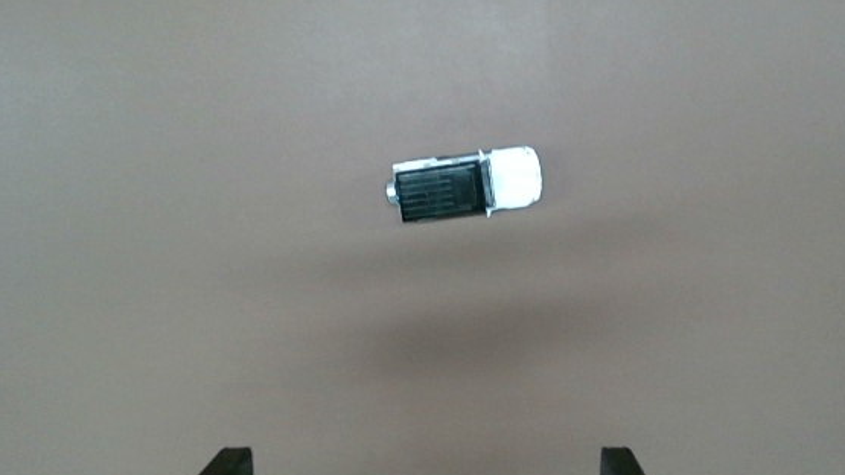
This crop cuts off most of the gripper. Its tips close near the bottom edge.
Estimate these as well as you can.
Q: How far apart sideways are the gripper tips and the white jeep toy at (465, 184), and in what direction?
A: right 0.009 m
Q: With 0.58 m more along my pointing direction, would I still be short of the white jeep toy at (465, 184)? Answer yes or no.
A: no
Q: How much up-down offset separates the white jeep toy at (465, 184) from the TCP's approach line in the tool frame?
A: up 0.076 m
